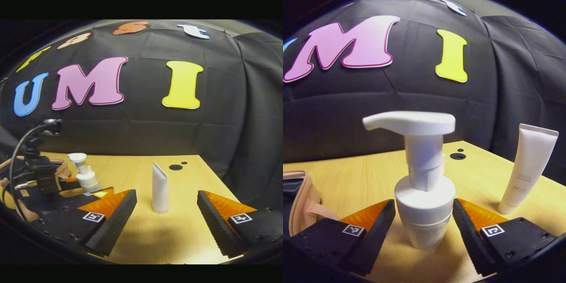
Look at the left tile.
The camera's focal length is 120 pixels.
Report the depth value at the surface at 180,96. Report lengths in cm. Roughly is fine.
45

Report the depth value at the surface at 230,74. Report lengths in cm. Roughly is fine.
36

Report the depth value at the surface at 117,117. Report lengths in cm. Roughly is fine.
50

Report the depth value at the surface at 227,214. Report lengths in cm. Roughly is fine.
6

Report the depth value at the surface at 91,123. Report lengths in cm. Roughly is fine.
52

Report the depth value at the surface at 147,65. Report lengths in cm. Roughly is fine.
40

